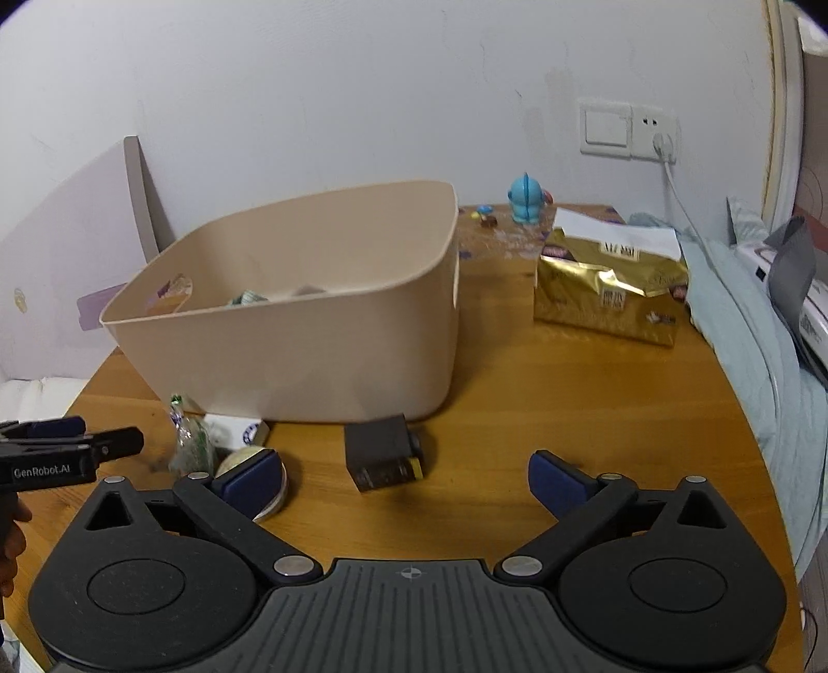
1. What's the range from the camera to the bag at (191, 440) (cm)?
23.8 cm.
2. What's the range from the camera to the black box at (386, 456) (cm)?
21.9 cm.
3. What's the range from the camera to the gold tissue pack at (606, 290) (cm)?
27.7 cm.
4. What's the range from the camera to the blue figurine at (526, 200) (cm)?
47.8 cm.
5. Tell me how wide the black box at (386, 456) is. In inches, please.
1.8 in.
